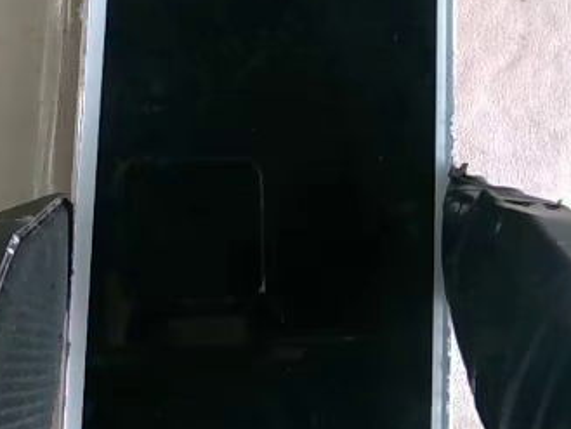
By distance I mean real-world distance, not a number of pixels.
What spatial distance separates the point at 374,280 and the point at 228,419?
0.091 feet

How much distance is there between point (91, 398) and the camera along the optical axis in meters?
0.09

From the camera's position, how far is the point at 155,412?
0.310ft

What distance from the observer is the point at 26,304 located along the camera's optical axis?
0.07 metres

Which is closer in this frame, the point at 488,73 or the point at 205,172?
the point at 205,172

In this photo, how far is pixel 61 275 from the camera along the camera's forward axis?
91 mm

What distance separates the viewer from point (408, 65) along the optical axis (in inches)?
4.02

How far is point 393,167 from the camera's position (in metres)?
0.10

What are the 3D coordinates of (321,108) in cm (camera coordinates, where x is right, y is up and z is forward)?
(0.5, 1.5, 9.9)

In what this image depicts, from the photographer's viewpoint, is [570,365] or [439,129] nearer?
[570,365]

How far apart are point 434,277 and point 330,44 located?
0.119 feet

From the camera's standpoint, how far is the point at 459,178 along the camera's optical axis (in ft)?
0.34

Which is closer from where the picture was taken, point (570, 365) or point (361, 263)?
point (570, 365)

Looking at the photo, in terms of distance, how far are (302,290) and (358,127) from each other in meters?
0.02

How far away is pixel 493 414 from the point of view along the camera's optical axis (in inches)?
3.53

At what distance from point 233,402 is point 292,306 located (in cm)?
1.5

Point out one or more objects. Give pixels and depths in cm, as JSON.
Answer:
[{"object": "white smartphone", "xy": [264, 174], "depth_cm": 9.8}]

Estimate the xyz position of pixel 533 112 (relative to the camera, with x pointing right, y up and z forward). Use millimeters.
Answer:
(43, 18, 126)
